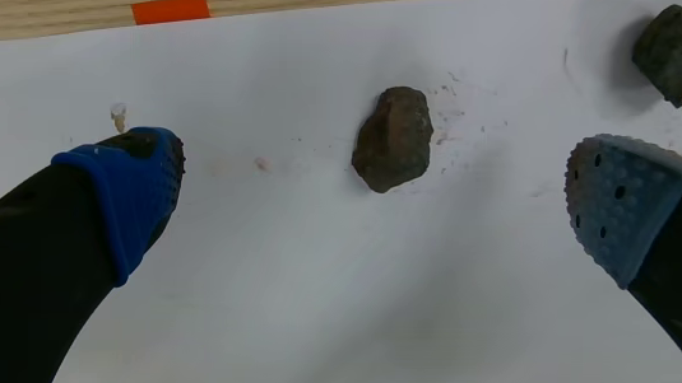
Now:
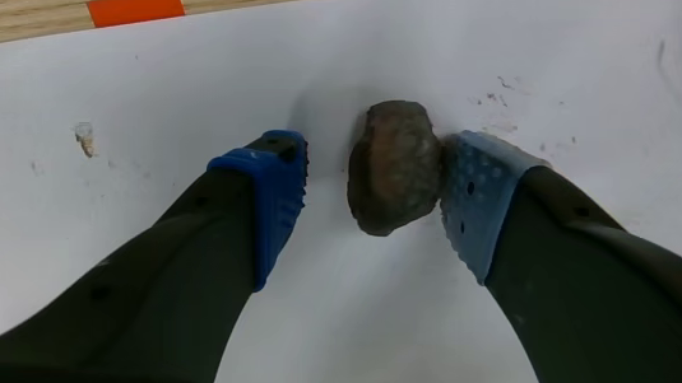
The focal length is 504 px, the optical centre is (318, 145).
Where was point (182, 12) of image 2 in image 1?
[208, 15]
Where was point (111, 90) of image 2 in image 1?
[144, 77]
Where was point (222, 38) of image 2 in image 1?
[239, 37]
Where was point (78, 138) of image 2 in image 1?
[113, 116]
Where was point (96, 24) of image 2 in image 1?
[137, 22]
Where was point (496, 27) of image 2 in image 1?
[447, 34]
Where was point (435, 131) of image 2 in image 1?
moved
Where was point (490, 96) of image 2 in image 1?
[443, 87]
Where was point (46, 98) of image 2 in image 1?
[88, 82]
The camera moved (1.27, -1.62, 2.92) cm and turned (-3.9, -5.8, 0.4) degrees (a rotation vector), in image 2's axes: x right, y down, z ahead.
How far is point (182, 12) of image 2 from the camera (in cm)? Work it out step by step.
In image 1: (208, 15)
Lens distortion: small
With the camera's turn undone = (208, 15) rotated by (3.9, 5.8, -0.4) degrees = (258, -19)
Shift in x = 258 - 182 = 76 px
Pixels from centre = 258 - 318 = -60 px
Depth = (focal length · move right - pixels from centre · move ahead) / shift = (504 · 1.27 - (-60) · 2.92) / 76 = (640.08 - (-175.2)) / 76 = 815.28 / 76 = 10.7 cm
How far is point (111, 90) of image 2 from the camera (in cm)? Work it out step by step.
In image 1: (144, 77)
Lens distortion: small
With the camera's turn undone = (144, 77) rotated by (3.9, 5.8, -0.4) degrees = (197, 45)
Shift in x = 197 - 111 = 86 px
Pixels from centre = 197 - 318 = -121 px
Depth = (focal length · move right - pixels from centre · move ahead) / shift = (504 · 1.27 - (-121) · 2.92) / 86 = (640.08 - (-353.32)) / 86 = 993.4 / 86 = 11.6 cm
